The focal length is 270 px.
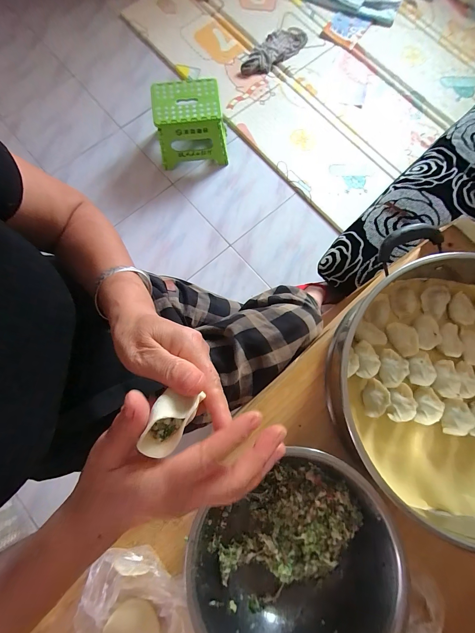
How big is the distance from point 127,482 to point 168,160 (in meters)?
1.295

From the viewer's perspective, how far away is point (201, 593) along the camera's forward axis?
287 millimetres

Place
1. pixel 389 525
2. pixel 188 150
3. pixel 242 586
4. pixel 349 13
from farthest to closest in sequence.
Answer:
pixel 349 13 > pixel 188 150 > pixel 242 586 > pixel 389 525

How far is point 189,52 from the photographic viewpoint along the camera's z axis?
4.381 feet

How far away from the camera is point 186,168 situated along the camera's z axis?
3.936ft

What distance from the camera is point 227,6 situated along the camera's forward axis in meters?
1.336

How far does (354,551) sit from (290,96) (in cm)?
168.2

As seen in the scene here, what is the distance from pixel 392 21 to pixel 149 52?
4.029 feet

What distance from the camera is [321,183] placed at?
3.984 ft

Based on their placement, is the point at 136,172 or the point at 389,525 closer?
the point at 389,525

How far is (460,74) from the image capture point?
128.8 cm

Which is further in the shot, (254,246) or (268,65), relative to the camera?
(268,65)

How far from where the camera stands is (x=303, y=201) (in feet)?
3.996

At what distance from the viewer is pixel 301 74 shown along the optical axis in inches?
54.78

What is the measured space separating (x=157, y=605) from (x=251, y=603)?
113mm

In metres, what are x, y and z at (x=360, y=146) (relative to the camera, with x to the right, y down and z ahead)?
(0.547, -0.760, 1.208)

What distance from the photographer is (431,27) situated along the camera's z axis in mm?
1245

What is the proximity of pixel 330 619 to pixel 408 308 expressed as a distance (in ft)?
1.317

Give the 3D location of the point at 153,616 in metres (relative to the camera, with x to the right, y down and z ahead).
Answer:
(-0.100, 0.358, 0.323)

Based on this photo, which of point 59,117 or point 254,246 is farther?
point 59,117

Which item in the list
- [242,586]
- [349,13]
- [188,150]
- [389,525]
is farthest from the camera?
[349,13]

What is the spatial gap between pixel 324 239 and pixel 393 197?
375 millimetres

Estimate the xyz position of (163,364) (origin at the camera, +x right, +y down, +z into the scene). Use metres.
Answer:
(-0.053, 0.034, 0.193)
